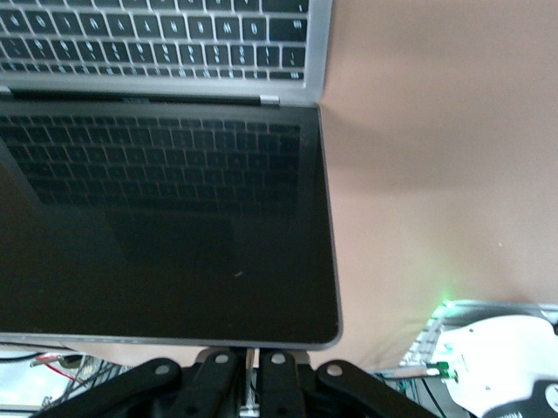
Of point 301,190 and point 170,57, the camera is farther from point 170,57.
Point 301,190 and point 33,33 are twenty-three centimetres apart.
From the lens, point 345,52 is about twenty-five centimetres away.
